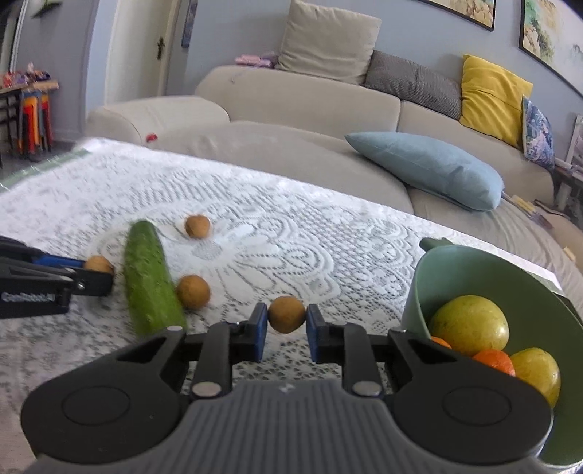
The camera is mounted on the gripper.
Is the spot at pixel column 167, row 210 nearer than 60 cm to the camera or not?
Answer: yep
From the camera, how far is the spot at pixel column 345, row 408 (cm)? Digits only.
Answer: 4.7
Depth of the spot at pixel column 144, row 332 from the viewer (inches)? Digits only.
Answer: 5.5
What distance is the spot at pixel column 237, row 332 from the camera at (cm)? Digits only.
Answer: 9.9
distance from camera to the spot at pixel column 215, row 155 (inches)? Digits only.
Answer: 23.0
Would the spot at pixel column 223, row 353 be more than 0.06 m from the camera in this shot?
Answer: yep
